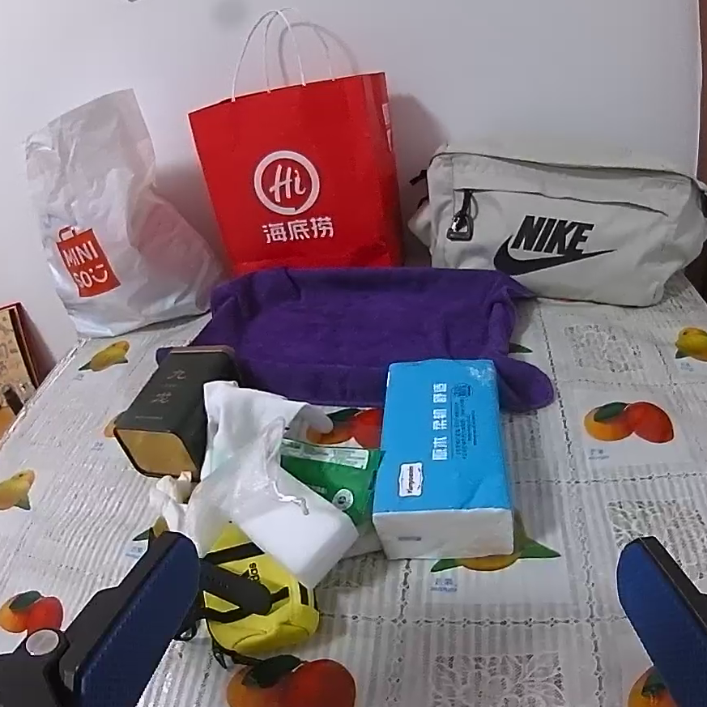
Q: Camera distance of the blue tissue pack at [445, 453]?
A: About 0.327 m from the camera.
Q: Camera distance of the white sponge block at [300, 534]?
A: About 0.288 m from the camera.
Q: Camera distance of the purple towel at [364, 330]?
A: About 0.555 m from the camera.
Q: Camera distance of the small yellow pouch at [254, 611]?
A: About 0.277 m from the camera.
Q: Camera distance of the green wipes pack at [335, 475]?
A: About 0.347 m from the camera.
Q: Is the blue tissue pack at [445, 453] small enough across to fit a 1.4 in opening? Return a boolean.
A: false
